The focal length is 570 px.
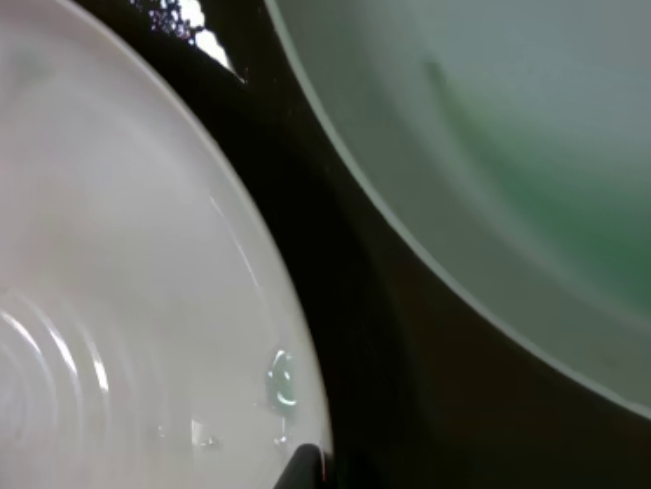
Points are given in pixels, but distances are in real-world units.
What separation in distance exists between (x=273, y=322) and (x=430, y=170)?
1.53 inches

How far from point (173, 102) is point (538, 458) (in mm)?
93

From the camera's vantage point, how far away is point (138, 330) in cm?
11.1

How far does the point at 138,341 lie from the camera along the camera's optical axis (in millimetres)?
111

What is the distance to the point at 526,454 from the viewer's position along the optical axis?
10.2 centimetres

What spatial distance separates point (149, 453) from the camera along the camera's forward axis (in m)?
0.112

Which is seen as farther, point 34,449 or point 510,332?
point 34,449

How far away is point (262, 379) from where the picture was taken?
10.4cm

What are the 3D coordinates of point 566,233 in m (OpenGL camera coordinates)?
(0.041, 0.002, -0.095)

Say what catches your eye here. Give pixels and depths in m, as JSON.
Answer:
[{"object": "aqua plate", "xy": [650, 144], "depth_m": 0.090}]

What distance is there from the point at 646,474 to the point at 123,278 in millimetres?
102

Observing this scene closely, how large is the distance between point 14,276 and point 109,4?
0.057 metres

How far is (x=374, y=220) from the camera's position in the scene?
101 millimetres

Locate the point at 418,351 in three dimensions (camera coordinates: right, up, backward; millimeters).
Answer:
(17, -20, -103)

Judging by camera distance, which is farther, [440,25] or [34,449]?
[34,449]

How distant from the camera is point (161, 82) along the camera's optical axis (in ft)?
0.343

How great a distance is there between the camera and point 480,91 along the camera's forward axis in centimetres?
9.6
